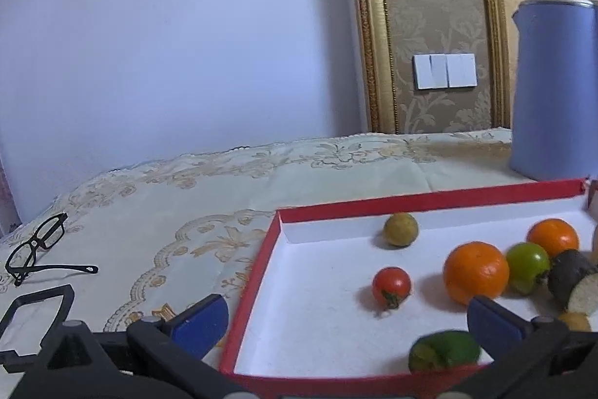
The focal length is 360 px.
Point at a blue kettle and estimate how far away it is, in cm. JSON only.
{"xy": [568, 124], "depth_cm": 36.1}
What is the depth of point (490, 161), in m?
0.49
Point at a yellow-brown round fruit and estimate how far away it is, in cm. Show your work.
Pixel: (400, 229)
Edge pixels: (388, 242), (413, 217)
Size in pixels = √((413 - 388)² + (242 - 217)²) = 35 px
Physical size ≈ 3.0 cm
Depth = focal length · physical size / size in pixels = 360 · 3.0 / 35 = 30.9 cm
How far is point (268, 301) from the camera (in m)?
0.25
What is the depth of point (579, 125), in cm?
35.6
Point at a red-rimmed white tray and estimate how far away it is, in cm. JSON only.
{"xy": [308, 330], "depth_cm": 22.6}
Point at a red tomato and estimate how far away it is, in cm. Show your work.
Pixel: (392, 282)
Edge pixels: (377, 302), (404, 270)
Size in pixels = √((404 - 377)² + (302 - 270)²) = 42 px
Physical size ≈ 2.7 cm
Depth = focal length · physical size / size in pixels = 360 · 2.7 / 42 = 23.1 cm
